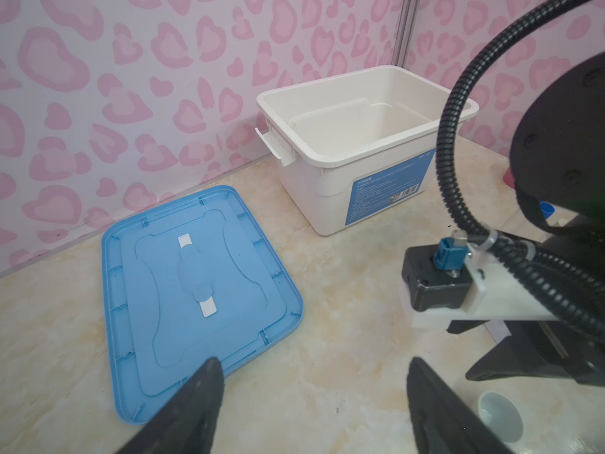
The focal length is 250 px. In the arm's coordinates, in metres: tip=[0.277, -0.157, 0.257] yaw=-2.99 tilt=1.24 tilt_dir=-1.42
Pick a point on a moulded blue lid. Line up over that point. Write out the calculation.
Moulded blue lid: pixel (202, 294)
Where the gripper would land: (309, 450)
Offset right in the image ≈ -0.163 m
Offset up in the image ≈ 0.174 m
Image right, in the arm's axes = (cos(yaw), sin(yaw)) = (cos(-2.99), sin(-2.99)) = (-0.989, -0.151)
Image up, in the arm's axes = (-sin(yaw), cos(yaw)) = (0.151, -0.989)
Move = offset right × image right + offset up × image up = -0.163 × (-0.989, -0.151) + 0.174 × (0.151, -0.989) = (0.187, -0.147) m
Goal = tip + move = (0.277, -0.157) + (0.187, -0.147) = (0.464, -0.304) m
Distance to move = √(0.187² + (-0.147)²) = 0.238 m
Lined up already (within 0.02 m)? 0.238 ≥ 0.02, so no
